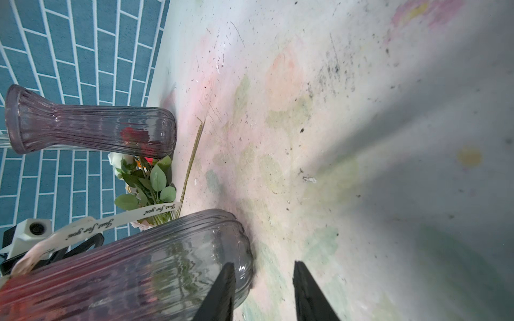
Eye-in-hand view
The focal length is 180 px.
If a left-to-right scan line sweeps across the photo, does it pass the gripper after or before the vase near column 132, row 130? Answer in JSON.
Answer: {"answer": "after"}
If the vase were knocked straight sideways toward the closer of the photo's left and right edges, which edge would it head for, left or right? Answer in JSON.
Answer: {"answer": "left"}
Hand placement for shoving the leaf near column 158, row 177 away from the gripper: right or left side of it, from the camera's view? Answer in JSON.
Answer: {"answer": "right"}
